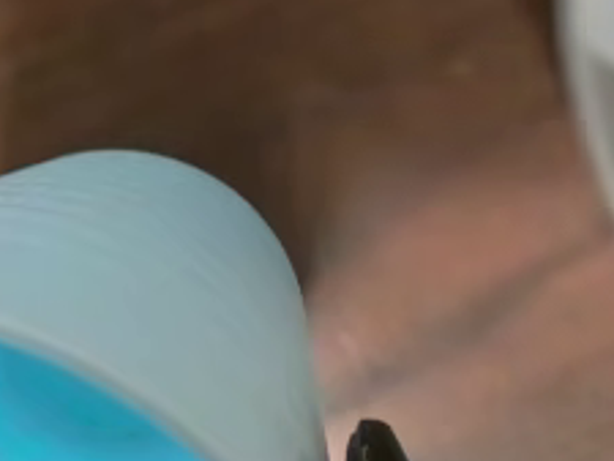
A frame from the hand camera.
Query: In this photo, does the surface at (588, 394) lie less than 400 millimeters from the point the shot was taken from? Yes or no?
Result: yes
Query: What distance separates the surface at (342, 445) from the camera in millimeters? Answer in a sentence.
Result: By my estimate, the surface at (342, 445) is 160 millimeters from the camera.
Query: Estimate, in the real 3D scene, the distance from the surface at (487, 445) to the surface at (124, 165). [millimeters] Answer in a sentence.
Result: The surface at (487, 445) and the surface at (124, 165) sit about 81 millimeters from each other.
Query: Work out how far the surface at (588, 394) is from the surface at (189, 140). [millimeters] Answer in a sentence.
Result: The distance of the surface at (588, 394) from the surface at (189, 140) is about 83 millimeters.
